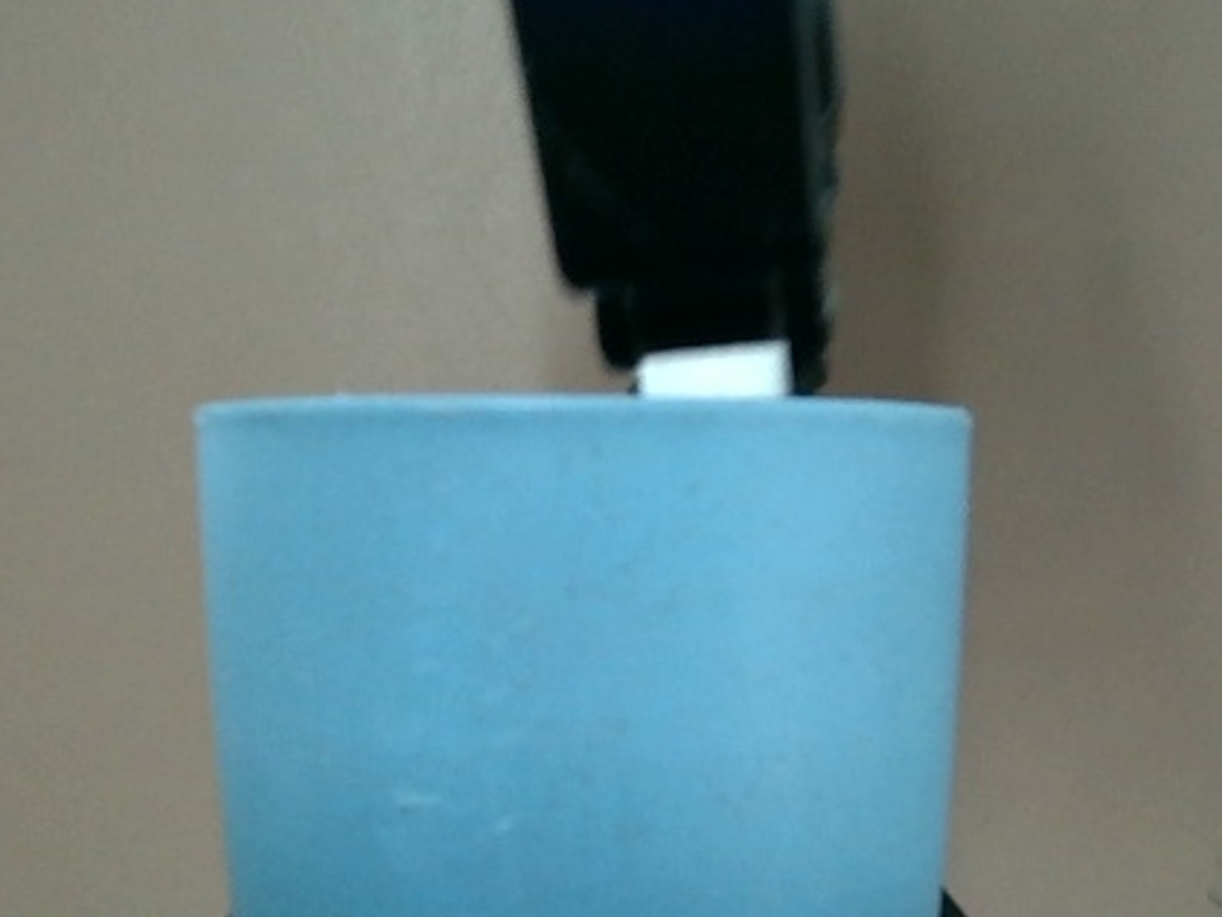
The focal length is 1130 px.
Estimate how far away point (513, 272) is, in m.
0.44
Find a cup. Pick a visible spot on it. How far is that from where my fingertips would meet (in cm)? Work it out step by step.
Where the fingertips would meet: at (610, 913), depth ≈ 16.4 cm
Cup: at (586, 676), depth ≈ 8.7 cm
Forward = object depth − fingertip depth = 8.7 − 16.4 = -7.7 cm
Right of the fingertips ≈ 0.3 cm
Down from the fingertips ≈ -4.8 cm
Straight-line distance = √(forward² + right² + down²) = √((-7.7)² + 0.3² + (-4.8)²) = 9.1 cm
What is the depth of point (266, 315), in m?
0.43
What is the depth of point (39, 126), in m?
0.44
